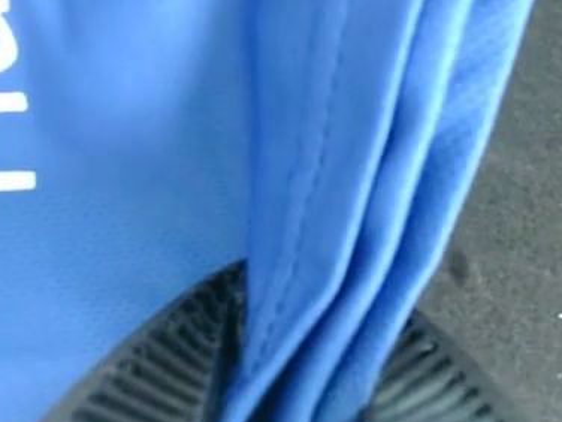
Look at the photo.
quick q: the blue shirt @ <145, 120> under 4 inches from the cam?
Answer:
nope
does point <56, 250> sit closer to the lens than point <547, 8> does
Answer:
yep
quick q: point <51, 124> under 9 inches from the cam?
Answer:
yep
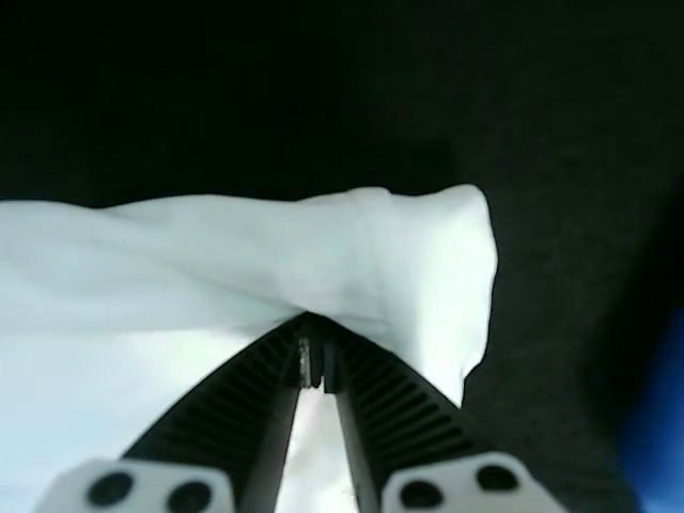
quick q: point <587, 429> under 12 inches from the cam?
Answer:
yep
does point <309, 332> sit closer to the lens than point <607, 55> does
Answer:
nope
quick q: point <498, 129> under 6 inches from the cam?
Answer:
yep
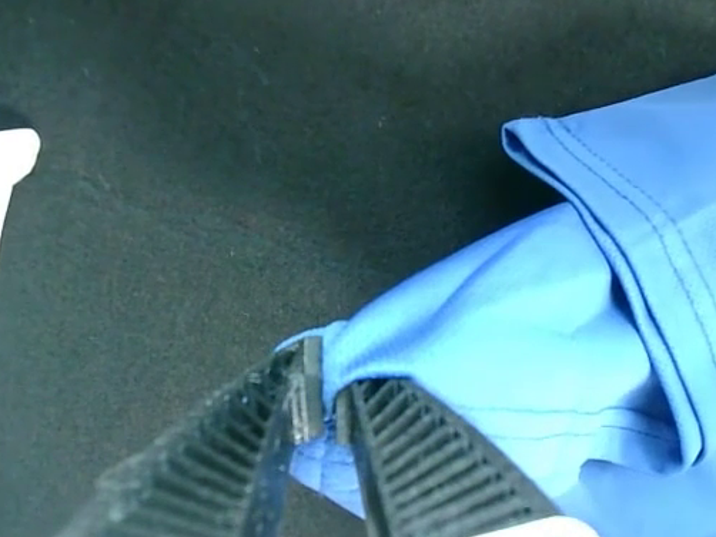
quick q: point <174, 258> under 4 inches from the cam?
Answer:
nope
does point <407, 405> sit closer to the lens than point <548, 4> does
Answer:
yep
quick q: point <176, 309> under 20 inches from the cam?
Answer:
yep
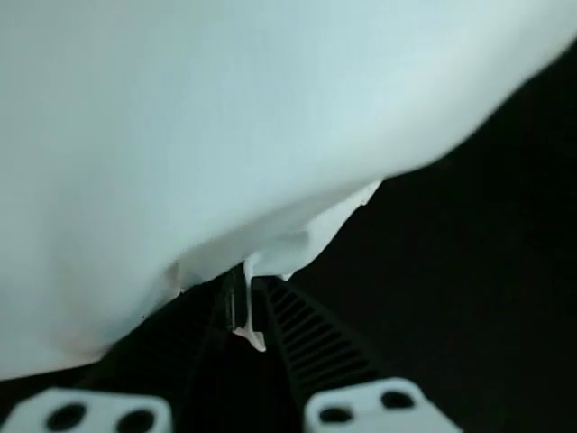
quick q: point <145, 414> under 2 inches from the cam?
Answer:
nope
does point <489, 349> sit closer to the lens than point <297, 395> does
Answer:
nope
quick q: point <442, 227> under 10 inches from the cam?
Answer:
yep
